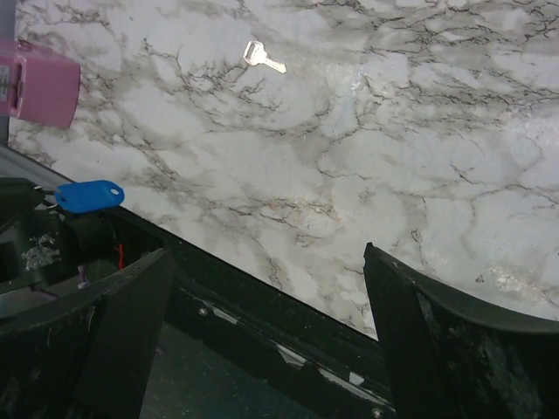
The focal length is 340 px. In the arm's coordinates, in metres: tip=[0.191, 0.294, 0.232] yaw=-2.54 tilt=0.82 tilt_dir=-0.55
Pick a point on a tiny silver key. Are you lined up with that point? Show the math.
Tiny silver key: pixel (255, 56)
Going straight down, the gripper lands at: (362, 201)
Offset right in the image ≈ -0.114 m
Offset up in the image ≈ 0.154 m
Image right, in the arm's axes = (cos(yaw), sin(yaw)) = (cos(-2.54), sin(-2.54)) = (-0.824, -0.566)
Image up, in the arm's axes = (-sin(yaw), cos(yaw)) = (0.566, -0.824)
Move = offset right · image right + offset up · image up = -0.114 · (-0.824, -0.566) + 0.154 · (0.566, -0.824) = (0.181, -0.062) m
Target = tip + move = (0.191, 0.294) + (0.181, -0.062) = (0.372, 0.232) m
Distance to move = √(0.181² + (-0.062)²) = 0.191 m
Lined up (within 0.02 m)? 0.191 ≥ 0.02, so no
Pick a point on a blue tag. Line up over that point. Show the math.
Blue tag: pixel (80, 196)
Going straight down, the gripper lands at: (362, 201)
Offset right in the image ≈ -0.141 m
Offset up in the image ≈ 0.021 m
Image right, in the arm's axes = (cos(yaw), sin(yaw)) = (cos(-2.54), sin(-2.54)) = (-0.824, -0.566)
Image up, in the arm's axes = (-sin(yaw), cos(yaw)) = (0.566, -0.824)
Move = offset right · image right + offset up · image up = -0.141 · (-0.824, -0.566) + 0.021 · (0.566, -0.824) = (0.128, 0.063) m
Target = tip + move = (0.191, 0.294) + (0.128, 0.063) = (0.319, 0.357) m
Distance to move = √(0.128² + 0.063²) = 0.143 m
Lined up to begin with (within 0.02 m)? 0.143 ≥ 0.02, so no
